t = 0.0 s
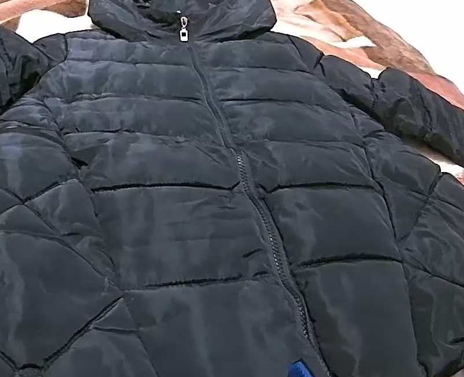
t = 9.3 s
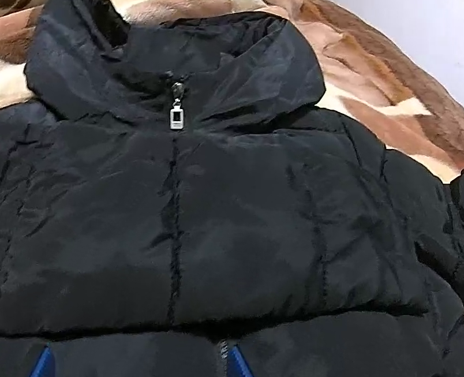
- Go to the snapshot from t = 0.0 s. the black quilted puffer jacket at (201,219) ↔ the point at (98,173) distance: 4 inches
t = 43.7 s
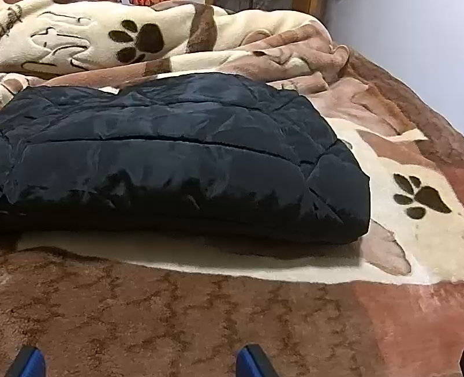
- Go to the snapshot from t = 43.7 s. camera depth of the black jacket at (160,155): 14 inches
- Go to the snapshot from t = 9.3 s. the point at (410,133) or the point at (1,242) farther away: the point at (410,133)
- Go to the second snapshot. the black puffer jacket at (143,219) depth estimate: 8 inches
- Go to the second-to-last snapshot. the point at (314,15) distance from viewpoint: 33 inches
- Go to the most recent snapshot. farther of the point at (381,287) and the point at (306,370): the point at (381,287)
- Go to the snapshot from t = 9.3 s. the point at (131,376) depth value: 6 inches
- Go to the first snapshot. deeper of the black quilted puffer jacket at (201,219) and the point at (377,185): the point at (377,185)
